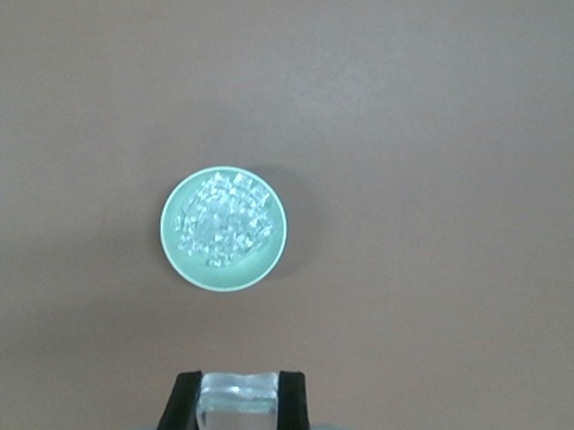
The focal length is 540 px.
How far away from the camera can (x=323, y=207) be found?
24.86 inches

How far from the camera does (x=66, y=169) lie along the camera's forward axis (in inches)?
24.14

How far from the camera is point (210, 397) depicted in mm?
149

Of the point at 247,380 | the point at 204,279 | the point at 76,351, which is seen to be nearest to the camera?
the point at 247,380

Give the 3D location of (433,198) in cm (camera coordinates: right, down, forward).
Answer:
(17.1, -1.9, 63.6)

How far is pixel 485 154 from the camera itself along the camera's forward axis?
0.633 metres

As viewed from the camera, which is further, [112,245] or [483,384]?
[483,384]

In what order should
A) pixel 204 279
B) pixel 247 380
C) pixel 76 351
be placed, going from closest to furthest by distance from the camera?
pixel 247 380
pixel 204 279
pixel 76 351

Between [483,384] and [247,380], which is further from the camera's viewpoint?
[483,384]

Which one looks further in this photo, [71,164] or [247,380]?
[71,164]

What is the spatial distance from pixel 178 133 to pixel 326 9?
218 mm

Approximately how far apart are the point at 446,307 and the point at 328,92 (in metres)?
0.291

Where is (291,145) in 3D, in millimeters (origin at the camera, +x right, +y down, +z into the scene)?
(5, -80, 621)

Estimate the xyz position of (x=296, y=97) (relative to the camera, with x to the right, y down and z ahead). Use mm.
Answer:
(11, -135, 615)

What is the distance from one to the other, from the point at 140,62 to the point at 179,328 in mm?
312

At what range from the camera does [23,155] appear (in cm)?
60.8

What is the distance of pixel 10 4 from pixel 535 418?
79.0 centimetres

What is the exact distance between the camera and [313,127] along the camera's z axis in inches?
24.41

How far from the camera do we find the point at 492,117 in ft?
2.061

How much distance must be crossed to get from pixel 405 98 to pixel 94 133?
0.359m

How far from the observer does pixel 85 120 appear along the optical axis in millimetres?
607

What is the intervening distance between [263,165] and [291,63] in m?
0.120

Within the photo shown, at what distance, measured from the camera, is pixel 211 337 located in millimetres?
644
